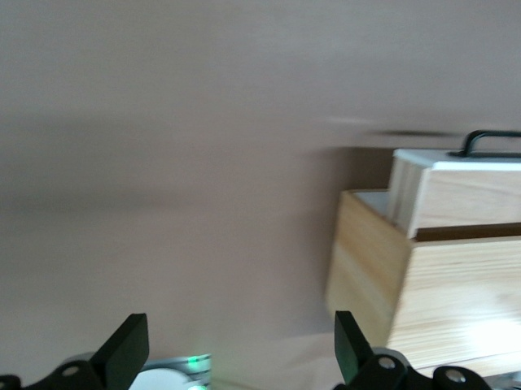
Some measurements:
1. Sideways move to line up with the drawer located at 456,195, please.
Just about 10.8 inches right.
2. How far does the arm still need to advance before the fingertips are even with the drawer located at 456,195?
Estimated 10.5 inches.
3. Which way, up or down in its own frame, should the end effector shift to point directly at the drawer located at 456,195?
It's up in the gripper's frame.
